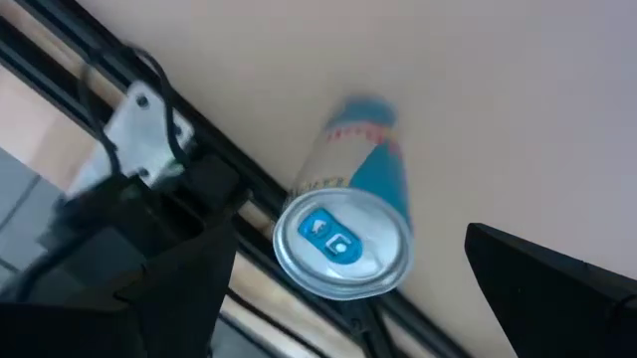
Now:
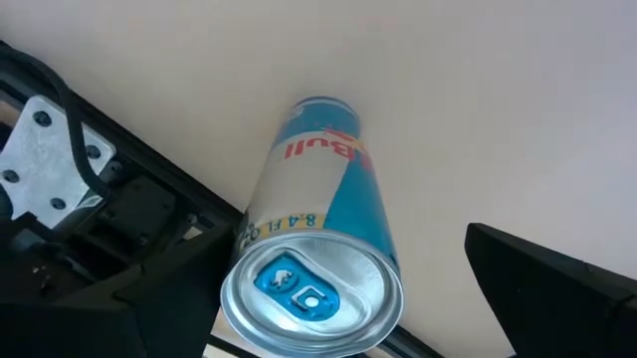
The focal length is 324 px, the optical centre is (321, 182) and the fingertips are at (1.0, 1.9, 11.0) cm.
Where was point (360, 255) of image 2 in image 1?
[379, 213]
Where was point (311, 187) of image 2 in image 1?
[343, 159]
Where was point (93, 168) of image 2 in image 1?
[178, 143]
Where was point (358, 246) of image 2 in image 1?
[377, 203]
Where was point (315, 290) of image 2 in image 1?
[343, 238]
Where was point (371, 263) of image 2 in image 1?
[388, 219]
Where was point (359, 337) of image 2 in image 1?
[377, 285]
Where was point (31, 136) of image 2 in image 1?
[132, 115]
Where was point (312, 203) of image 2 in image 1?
[342, 169]
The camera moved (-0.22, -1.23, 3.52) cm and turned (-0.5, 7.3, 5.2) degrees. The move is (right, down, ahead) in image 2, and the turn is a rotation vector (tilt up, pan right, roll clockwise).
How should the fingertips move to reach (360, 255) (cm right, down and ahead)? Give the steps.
In image 1: (379, 213)
Lens distortion: small
Without the rotation = (379, 213) rotated by (0.5, -7.3, -5.2) degrees = (340, 206)
Disparity in y = 206 - 255 = -49 px
Pixels from centre = 206 - 182 = 24 px
Depth = (focal length * move down - pixels from centre * move ahead) / disparity = (324 * (-1.23) - 24 * 3.52) / (-49) = (-398.52 - 84.48) / (-49) = -483 / (-49) = 9.9 cm
Right of the camera = (x - centre x) * depth / focal length = (360 - 321) * 9.9 / 324 = 1.2 cm
Down from the camera = (y - centre y) * depth / focal length = (255 - 182) * 9.9 / 324 = 2.2 cm
From the fingertips = (right, down, depth) - fingertips = (1.2, 2.2, 9.9) - (1.0, 1.9, 11.0) = (0.2, 0.3, -1.1) cm
Between the fingers? yes
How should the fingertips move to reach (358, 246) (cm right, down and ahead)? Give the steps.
In image 1: (377, 203)
Lens distortion: small
Without the rotation = (377, 203) rotated by (0.5, -7.3, -5.2) degrees = (337, 197)
Disparity in y = 197 - 246 = -49 px
Pixels from centre = 197 - 182 = 15 px
Depth = (focal length * move down - pixels from centre * move ahead) / disparity = (324 * (-1.23) - 15 * 3.52) / (-49) = (-398.52 - 52.8) / (-49) = -451.32 / (-49) = 9.2 cm
Right of the camera = (x - centre x) * depth / focal length = (358 - 321) * 9.2 / 324 = 1.1 cm
Down from the camera = (y - centre y) * depth / focal length = (246 - 182) * 9.2 / 324 = 1.8 cm
From the fingertips = (right, down, depth) - fingertips = (1.1, 1.8, 9.2) - (1.0, 1.9, 11.0) = (0.1, -0.1, -1.8) cm
Between the fingers? yes
